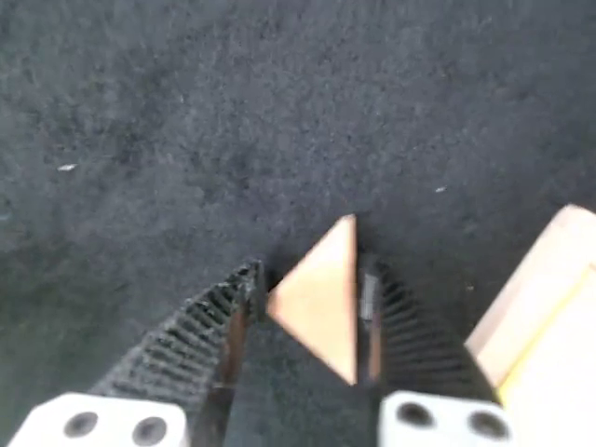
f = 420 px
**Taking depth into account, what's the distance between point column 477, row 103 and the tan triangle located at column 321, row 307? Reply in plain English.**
Roughly 6.9 cm in a straight line.

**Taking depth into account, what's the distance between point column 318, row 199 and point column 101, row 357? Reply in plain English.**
Roughly 8.7 cm in a straight line.

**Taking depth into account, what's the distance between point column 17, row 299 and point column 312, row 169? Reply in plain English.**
Roughly 10.3 cm in a straight line.

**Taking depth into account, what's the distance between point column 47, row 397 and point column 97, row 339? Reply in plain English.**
Roughly 3.1 cm in a straight line.

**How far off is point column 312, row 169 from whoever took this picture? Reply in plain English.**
Roughly 11.5 cm from the viewpoint.

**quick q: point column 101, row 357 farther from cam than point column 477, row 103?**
yes

